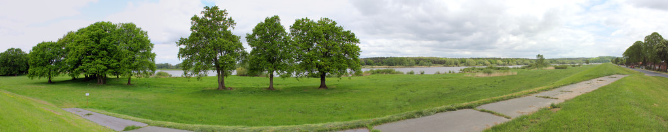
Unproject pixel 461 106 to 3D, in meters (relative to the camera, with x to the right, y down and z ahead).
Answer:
(4.51, 1.44, 9.17)

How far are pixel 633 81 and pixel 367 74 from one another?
5138 cm

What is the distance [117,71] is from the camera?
91.5 ft

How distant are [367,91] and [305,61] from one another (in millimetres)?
6623

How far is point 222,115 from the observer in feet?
43.8

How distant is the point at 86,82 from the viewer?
101ft

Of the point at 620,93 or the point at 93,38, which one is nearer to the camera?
the point at 620,93

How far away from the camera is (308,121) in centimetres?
1131

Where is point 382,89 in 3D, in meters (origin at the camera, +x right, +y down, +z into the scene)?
(5.01, 2.37, 26.64)

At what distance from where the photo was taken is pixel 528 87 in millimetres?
21000

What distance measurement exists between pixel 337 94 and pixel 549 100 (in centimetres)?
1498

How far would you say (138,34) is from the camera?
30.0 meters

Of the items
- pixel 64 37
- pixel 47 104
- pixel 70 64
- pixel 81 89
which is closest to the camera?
pixel 47 104

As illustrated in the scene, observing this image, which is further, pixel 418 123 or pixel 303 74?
pixel 303 74

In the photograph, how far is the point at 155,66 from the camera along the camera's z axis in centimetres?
3098

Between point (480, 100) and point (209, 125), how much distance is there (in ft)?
34.8

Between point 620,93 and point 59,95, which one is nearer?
point 620,93

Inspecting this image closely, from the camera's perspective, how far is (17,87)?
2389 centimetres

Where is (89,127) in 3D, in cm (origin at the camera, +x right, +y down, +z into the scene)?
(-705, 176, 750)

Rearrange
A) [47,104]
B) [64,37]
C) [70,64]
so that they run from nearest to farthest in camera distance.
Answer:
[47,104]
[70,64]
[64,37]

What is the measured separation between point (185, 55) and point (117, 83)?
14.9 m

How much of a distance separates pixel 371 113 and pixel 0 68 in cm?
6433

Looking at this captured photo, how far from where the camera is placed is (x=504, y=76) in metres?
42.6
